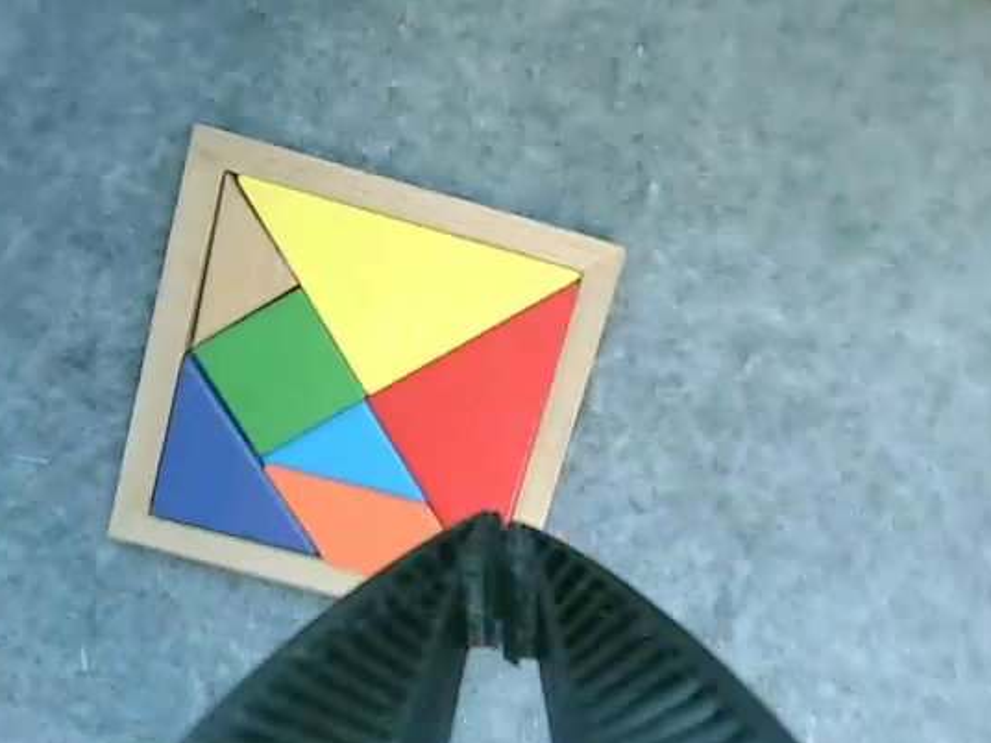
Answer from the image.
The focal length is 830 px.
- left or right: which way does the blue triangle at <219, 474> go to reach the tray at <579, 353>?
1. left
2. right
- 2
- I'm curious, is the green square narrower than 8 centimetres?
1. Yes
2. No
- 1
- With respect to the picture, does the blue triangle at <219, 474> head down or up to reach the yellow triangle at <402, 280>?
1. up
2. down
- 1
- On the screen, to get to the blue triangle at <219, 474>, which vertical direction does the tray at <579, 353> need to take?
1. down
2. up
- 1
- Determine whether the tan triangle at <239, 270> must move left or right to become horizontally centred in the image.
1. right
2. left
- 1
- Looking at this image, is the red triangle at <476, 411> placed to the right or the left of the blue triangle at <219, 474>?
1. right
2. left
- 1
- In the frame, is the red triangle at <476, 411> to the right or to the left of the green square?
1. right
2. left
- 1
